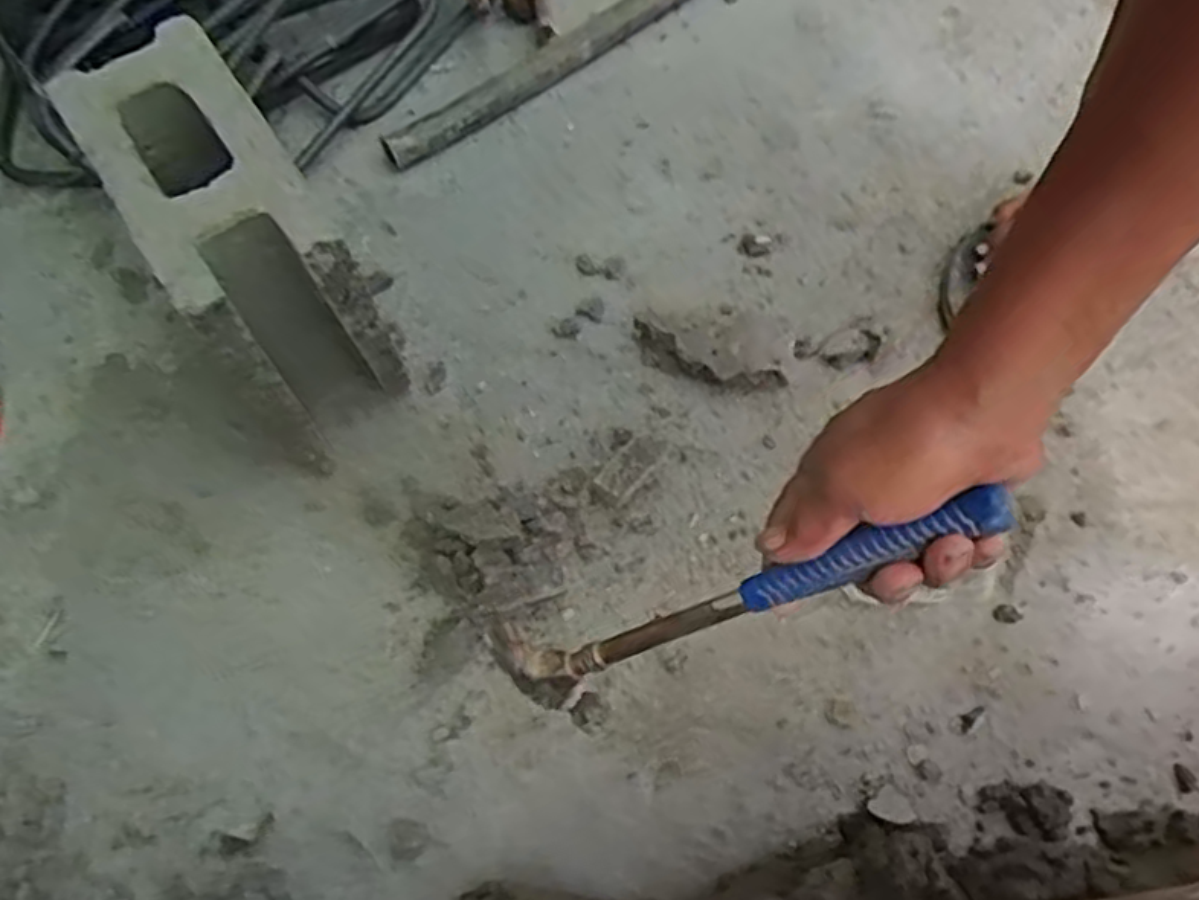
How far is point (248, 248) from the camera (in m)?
0.580
